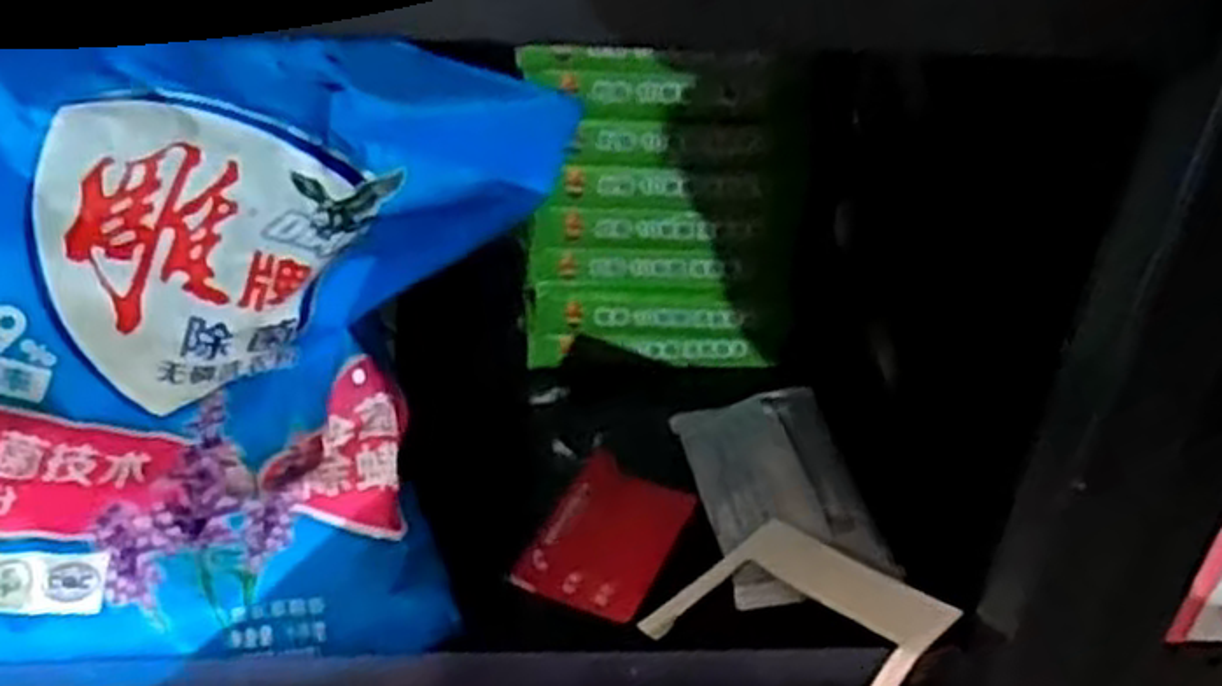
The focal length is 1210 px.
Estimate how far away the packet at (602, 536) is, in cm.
52.0
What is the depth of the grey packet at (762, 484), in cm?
53.6
